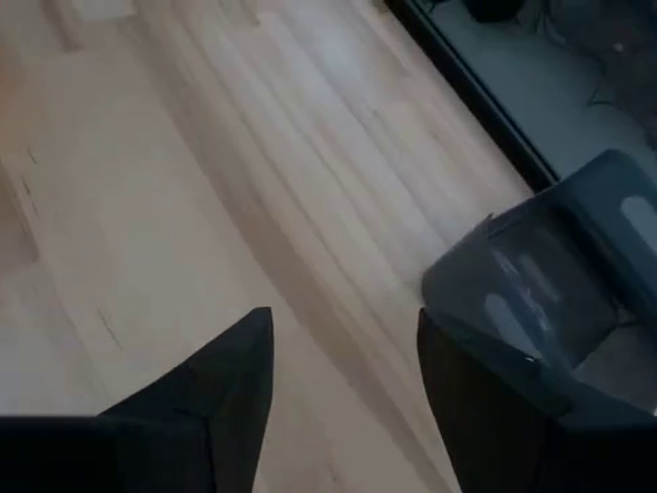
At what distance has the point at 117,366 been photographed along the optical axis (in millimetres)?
229

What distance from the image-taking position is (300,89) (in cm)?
36.6

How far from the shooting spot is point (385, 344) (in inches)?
11.66

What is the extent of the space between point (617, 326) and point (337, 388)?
0.264m

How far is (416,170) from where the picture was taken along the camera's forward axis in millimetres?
377

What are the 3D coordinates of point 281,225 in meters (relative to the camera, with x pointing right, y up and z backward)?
(-0.033, 0.014, -0.304)

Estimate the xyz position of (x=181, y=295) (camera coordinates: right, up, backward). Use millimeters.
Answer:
(-87, -29, -258)

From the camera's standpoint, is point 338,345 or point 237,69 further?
point 237,69

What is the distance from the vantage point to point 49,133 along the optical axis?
0.268 metres

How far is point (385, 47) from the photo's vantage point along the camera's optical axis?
433 millimetres

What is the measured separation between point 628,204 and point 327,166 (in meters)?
0.242

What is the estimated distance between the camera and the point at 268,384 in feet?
0.314

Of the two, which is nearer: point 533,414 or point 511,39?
point 533,414

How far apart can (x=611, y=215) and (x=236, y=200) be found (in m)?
0.299

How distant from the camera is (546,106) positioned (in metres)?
2.057

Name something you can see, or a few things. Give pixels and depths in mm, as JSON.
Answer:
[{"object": "dark basket", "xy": [578, 301], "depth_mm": 383}]

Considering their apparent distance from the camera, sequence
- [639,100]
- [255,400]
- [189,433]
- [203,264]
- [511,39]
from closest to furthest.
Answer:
[189,433] < [255,400] < [203,264] < [511,39] < [639,100]

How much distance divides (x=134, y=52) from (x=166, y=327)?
0.207 metres
